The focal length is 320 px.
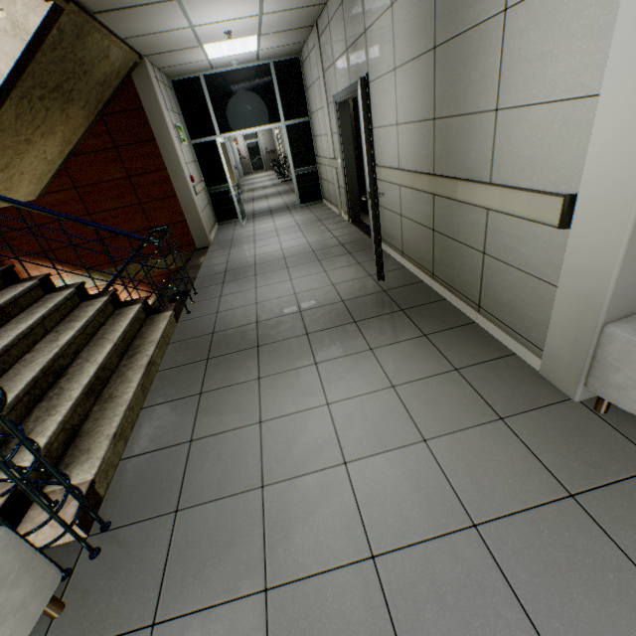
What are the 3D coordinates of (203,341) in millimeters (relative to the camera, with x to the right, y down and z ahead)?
(-1236, 252, 3426)

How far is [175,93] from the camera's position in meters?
7.18

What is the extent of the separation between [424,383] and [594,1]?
2.12m

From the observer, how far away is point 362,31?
12.3 feet

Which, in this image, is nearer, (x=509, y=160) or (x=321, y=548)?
(x=321, y=548)

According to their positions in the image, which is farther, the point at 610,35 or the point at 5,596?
the point at 610,35

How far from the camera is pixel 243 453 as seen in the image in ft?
6.81

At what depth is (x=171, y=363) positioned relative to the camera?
10.4 feet

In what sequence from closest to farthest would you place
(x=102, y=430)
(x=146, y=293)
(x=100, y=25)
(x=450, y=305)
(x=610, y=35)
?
1. (x=610, y=35)
2. (x=102, y=430)
3. (x=450, y=305)
4. (x=100, y=25)
5. (x=146, y=293)

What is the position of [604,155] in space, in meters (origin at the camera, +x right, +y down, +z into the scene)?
(1.32, -0.75, 1.46)

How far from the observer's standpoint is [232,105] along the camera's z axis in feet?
24.6

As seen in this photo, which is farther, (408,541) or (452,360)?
(452,360)

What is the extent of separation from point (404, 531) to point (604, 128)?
2.07 m

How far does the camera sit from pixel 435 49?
2.51m

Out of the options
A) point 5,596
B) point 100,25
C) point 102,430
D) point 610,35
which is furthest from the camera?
point 100,25

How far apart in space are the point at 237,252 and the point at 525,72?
16.8 feet

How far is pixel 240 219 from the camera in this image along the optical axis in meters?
7.80

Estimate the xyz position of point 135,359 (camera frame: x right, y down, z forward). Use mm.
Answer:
(-1724, 390, 3006)

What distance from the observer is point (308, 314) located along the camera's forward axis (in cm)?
353

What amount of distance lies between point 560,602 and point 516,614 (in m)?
0.18

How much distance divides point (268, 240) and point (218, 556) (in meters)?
5.61

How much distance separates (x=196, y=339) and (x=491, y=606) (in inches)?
124

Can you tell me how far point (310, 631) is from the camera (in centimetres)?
128
